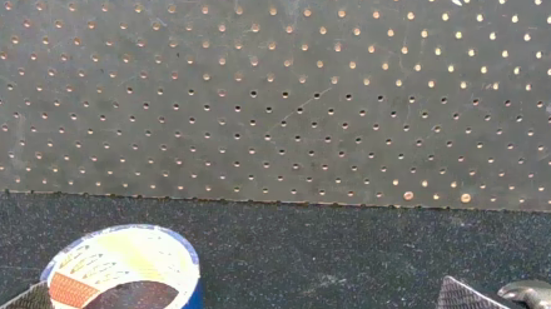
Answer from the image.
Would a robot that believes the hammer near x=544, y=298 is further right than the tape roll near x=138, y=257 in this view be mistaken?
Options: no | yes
no
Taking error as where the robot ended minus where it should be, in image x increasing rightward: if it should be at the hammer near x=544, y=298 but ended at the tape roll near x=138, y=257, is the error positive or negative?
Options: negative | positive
negative
